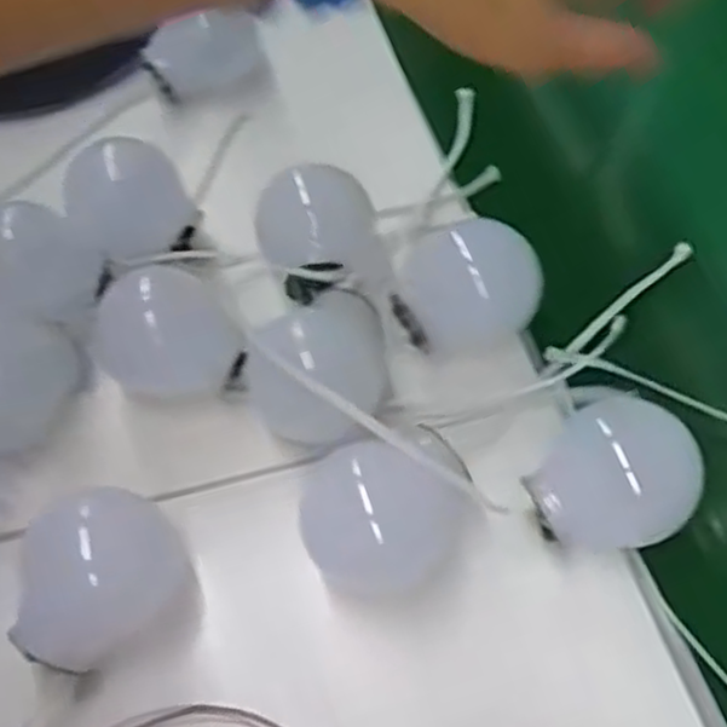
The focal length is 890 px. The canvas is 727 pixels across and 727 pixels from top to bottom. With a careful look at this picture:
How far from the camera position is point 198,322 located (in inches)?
16.10

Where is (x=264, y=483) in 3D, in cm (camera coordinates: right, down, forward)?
(-4.6, 5.5, 40.9)

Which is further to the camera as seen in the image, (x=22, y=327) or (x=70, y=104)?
(x=70, y=104)

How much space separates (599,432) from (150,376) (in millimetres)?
202

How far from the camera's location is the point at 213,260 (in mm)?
462

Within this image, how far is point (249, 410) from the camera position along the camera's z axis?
41.8 centimetres

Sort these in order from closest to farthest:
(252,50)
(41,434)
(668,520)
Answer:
(668,520) < (41,434) < (252,50)

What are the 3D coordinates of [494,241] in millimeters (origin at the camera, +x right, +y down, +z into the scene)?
(64, -59, 432)

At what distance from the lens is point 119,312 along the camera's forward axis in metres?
0.405

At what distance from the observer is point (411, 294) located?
433 millimetres

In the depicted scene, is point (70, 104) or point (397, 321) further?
point (70, 104)

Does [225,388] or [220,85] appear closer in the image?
[225,388]

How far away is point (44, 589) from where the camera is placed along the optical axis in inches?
13.29

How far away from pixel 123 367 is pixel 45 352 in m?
0.036

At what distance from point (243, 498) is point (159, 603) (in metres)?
0.067

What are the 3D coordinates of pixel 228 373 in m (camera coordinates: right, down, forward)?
(-0.063, 0.005, 0.416)

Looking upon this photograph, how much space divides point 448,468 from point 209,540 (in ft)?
0.387

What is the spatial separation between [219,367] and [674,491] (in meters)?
0.206

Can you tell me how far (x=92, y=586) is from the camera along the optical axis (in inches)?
13.46

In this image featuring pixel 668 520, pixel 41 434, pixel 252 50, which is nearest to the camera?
pixel 668 520

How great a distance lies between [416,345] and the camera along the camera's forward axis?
1.421 ft

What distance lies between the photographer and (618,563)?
36.8cm

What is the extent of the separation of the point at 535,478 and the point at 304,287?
0.141 metres
